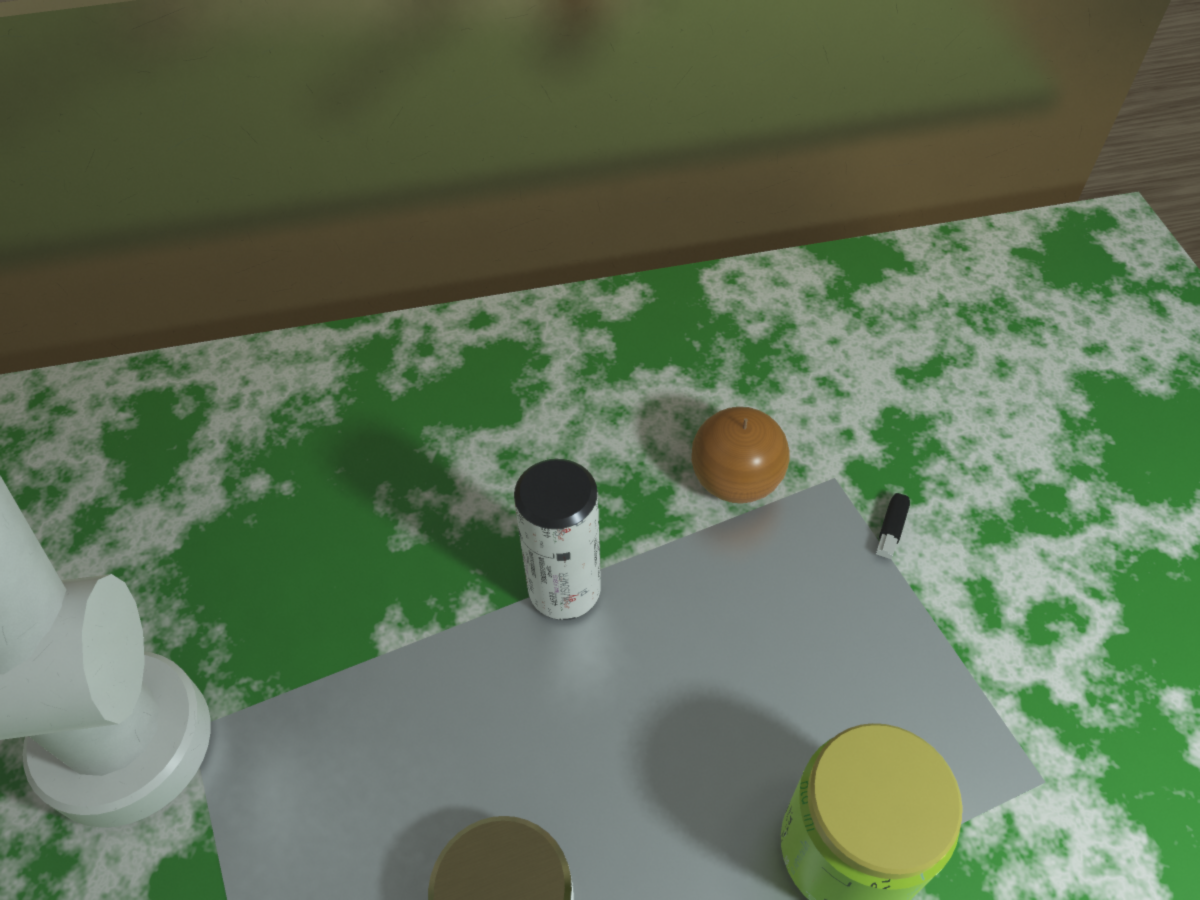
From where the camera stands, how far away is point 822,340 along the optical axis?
89.4 cm

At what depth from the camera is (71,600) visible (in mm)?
553

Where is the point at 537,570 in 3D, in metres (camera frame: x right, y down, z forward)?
(-0.042, 0.081, 0.686)

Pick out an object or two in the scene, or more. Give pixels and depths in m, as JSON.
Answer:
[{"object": "plug", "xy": [893, 525], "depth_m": 0.765}]

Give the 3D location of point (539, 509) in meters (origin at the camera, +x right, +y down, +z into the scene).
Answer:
(-0.038, 0.037, 0.637)

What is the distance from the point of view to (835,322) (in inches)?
35.65

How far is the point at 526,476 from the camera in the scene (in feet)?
2.138

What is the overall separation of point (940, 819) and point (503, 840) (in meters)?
0.253

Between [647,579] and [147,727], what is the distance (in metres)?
0.349

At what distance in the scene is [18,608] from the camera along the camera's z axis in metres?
0.522

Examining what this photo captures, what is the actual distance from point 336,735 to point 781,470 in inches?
14.42

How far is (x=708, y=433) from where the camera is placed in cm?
76.2

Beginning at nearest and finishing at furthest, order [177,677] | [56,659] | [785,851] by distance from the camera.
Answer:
[56,659], [785,851], [177,677]

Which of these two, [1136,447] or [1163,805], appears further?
[1136,447]

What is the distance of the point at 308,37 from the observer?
2.588 ft

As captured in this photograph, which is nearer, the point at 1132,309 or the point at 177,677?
the point at 177,677

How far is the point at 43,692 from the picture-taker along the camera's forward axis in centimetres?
54.0

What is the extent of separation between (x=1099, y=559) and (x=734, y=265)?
399 millimetres
